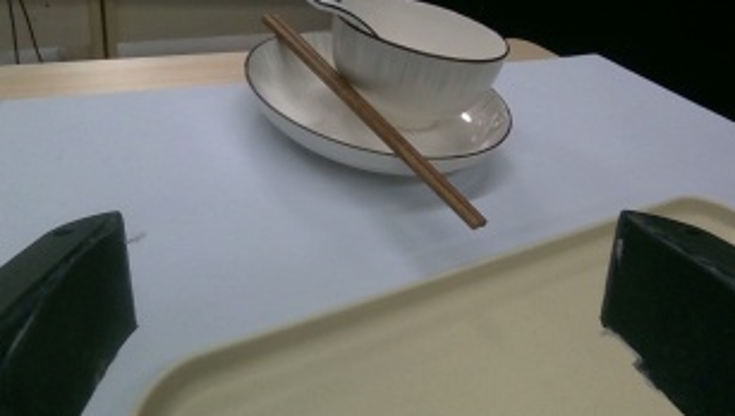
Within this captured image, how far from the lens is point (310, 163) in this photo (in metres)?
0.31

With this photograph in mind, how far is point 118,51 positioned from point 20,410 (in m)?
1.54

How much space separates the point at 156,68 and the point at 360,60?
0.20m

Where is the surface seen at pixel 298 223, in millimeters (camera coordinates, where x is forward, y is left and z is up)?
(266, 36, -8)

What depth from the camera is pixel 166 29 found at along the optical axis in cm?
142.5

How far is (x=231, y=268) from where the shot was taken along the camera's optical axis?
0.23 meters

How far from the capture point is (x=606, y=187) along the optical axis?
37.1 centimetres

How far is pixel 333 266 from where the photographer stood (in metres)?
0.25

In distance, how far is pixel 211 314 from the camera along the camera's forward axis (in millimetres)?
209

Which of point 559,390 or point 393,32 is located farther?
point 393,32

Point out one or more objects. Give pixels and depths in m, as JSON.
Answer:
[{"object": "beige tray", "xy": [432, 388], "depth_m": 0.203}]

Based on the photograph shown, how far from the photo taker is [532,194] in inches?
13.42

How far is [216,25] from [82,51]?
39.0 centimetres

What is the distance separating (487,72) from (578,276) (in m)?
0.12

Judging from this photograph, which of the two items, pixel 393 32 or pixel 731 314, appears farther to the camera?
pixel 393 32

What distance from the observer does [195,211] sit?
0.838 ft

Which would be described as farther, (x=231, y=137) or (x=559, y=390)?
(x=231, y=137)

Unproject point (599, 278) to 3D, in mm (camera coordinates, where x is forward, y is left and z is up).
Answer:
(281, -119, -36)
